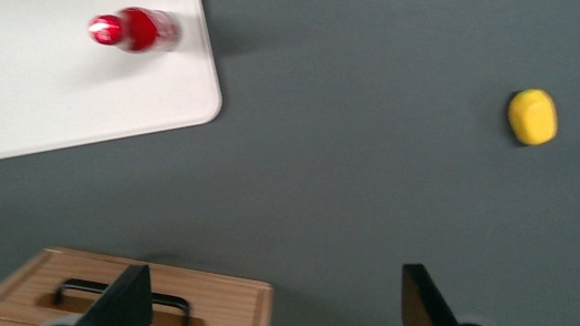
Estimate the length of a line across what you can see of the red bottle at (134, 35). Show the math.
Real size ≈ 4.4 cm
Edges: (134, 8), (134, 51)
Size in pixels = 51 - 8 = 43 px
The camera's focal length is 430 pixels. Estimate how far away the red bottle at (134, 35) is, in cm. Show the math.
Depth = focal length × real size / size in pixels = 430 × 4.4 / 43 = 44.0 cm
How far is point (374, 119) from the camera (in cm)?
60.5
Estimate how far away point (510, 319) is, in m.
0.680
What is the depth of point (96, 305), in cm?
11.2
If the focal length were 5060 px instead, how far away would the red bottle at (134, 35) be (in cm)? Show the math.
Depth = focal length × real size / size in pixels = 5060 × 4.4 / 43 = 517.8 cm
